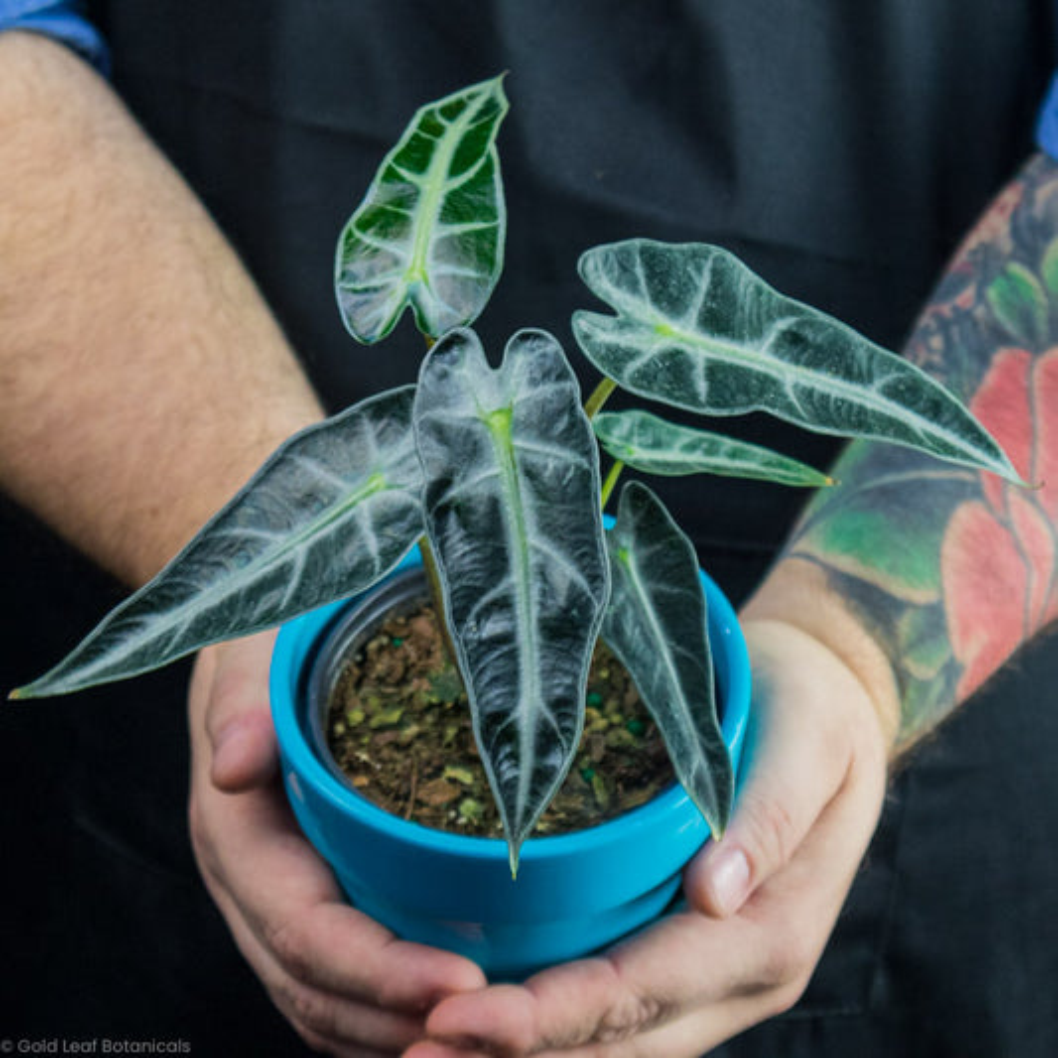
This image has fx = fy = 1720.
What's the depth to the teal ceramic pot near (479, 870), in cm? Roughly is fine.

Its depth is about 51 centimetres.

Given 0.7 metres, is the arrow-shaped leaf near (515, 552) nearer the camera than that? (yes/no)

Yes

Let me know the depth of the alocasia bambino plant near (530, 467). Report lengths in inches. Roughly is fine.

Around 18 inches.

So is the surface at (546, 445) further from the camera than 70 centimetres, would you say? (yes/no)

No

